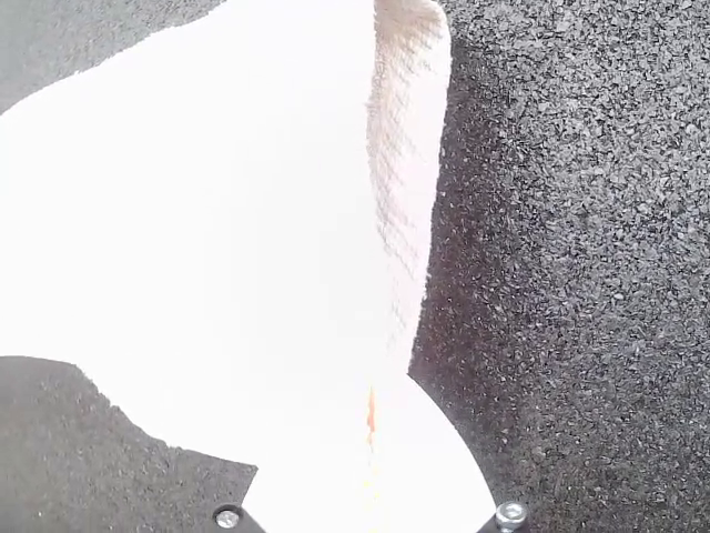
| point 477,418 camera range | 13.8 centimetres |
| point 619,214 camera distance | 12.2 centimetres |
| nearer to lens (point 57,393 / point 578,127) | Point 578,127 |
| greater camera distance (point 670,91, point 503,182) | Point 503,182 |
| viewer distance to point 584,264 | 12.6 centimetres |
